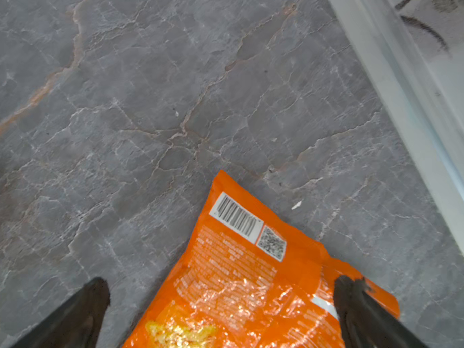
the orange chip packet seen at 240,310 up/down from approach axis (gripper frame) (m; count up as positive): -0.038
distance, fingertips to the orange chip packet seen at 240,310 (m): 0.043
